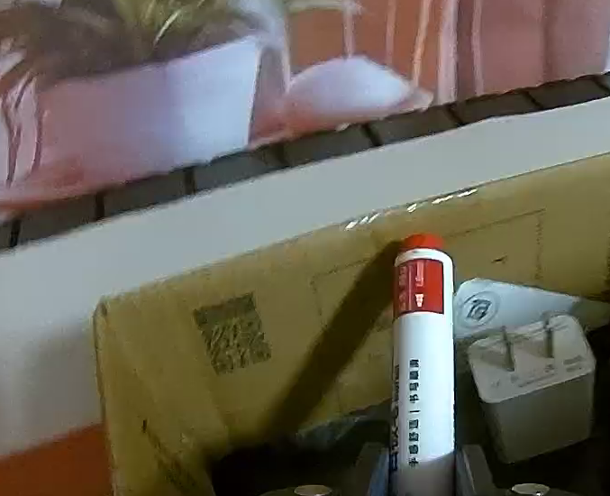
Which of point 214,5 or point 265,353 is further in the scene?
point 214,5

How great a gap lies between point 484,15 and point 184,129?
8.42 inches

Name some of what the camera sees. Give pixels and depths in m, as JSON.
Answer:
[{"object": "open cardboard box", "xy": [283, 313], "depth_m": 0.203}, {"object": "white charger", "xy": [532, 385], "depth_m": 0.192}, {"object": "red-capped marker", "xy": [421, 376], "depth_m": 0.141}]

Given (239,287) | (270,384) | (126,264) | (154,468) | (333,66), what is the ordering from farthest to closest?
1. (333,66)
2. (126,264)
3. (270,384)
4. (239,287)
5. (154,468)

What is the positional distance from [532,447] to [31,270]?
29.6 cm

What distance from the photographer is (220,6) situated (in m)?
0.39

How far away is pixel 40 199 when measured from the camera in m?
0.44

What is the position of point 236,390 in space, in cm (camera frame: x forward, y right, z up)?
(21.5, -2.3, -4.6)

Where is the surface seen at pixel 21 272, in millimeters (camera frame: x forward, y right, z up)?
(378, -170, -12)

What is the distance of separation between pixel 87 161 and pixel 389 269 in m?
0.29

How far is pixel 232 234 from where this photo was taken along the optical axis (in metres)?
0.38

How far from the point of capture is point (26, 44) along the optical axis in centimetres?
37.3

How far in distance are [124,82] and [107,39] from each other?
31 mm

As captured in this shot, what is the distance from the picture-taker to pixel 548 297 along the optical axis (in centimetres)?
22.9

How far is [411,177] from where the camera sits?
394 mm

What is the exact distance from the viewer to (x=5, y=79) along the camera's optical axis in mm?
384

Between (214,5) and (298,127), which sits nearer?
(214,5)

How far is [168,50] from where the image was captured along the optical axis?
39.7cm
